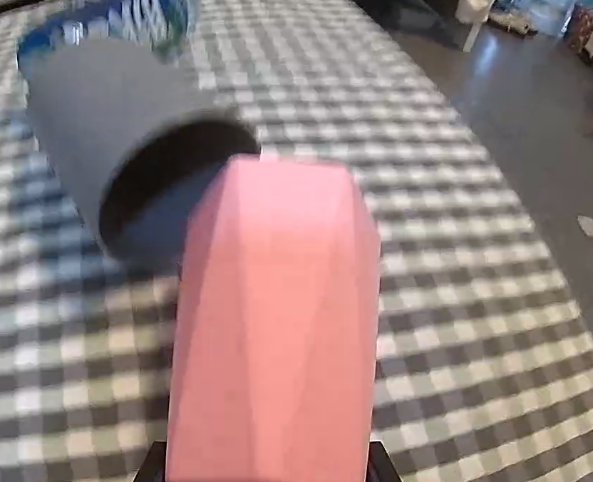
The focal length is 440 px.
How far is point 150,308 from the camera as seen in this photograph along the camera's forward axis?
0.544 ft

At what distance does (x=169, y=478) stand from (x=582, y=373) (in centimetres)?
19.7

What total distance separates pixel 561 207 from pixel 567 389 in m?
1.135

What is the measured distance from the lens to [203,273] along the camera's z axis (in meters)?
0.107

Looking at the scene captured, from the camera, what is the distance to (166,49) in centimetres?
26.0

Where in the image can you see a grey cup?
[132, 154]

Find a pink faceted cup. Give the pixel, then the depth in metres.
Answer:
(275, 332), 0.097 metres

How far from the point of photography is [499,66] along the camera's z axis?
1602 millimetres

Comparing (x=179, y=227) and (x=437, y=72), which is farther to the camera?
(x=437, y=72)

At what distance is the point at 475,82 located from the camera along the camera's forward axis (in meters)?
1.436

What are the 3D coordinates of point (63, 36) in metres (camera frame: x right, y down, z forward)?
(-0.115, -0.114, 0.188)

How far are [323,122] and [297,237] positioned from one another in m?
0.163

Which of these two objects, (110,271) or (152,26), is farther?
(152,26)

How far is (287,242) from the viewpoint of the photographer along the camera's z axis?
0.109 meters

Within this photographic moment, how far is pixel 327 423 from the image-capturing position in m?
0.091

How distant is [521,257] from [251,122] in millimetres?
165

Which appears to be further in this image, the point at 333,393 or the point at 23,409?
the point at 23,409

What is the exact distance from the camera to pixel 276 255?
107 millimetres

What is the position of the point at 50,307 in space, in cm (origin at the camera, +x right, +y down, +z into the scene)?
(-10.1, 2.3, 15.9)
